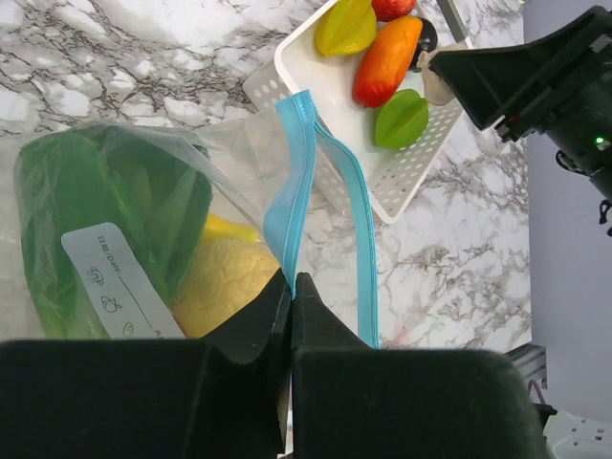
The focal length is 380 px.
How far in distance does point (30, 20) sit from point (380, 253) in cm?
42.7

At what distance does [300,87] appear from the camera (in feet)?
1.402

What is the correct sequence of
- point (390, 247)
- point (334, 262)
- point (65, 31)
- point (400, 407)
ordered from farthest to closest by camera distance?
point (390, 247)
point (334, 262)
point (65, 31)
point (400, 407)

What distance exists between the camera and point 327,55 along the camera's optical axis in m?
0.424

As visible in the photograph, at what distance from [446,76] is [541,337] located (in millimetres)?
718

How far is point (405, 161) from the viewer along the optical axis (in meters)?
0.466

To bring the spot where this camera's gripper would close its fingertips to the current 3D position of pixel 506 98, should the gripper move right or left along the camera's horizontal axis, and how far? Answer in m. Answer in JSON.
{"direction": "right", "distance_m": 0.158}

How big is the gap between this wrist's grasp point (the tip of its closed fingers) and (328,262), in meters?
0.307

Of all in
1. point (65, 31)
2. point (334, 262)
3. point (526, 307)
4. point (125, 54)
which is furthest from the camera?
point (526, 307)

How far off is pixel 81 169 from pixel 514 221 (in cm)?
75.8

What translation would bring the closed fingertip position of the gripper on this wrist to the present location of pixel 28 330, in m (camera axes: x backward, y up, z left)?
(-0.125, -0.052, 0.201)

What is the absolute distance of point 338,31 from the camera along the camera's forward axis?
410 millimetres

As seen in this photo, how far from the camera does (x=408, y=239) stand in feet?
1.787

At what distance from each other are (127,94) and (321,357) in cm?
35.3

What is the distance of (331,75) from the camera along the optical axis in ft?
1.488

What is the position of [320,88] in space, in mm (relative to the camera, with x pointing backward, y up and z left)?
(-444, 173, -14)

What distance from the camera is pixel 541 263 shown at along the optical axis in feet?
2.593

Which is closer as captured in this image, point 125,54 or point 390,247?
point 125,54

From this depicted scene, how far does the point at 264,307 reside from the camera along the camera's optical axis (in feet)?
0.334

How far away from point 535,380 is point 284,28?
0.840 m

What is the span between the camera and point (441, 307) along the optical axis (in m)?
0.593

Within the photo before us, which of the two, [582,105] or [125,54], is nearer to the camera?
[582,105]

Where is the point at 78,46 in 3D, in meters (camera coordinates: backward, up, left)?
(-0.299, 0.152, 0.186)

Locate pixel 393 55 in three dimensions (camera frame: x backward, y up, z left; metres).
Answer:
(-0.434, 0.208, -0.099)

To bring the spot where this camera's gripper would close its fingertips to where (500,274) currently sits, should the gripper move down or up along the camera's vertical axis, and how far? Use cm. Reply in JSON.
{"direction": "down", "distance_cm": 5.9}

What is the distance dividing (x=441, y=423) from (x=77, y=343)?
0.033 m

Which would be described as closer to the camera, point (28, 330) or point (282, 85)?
point (28, 330)
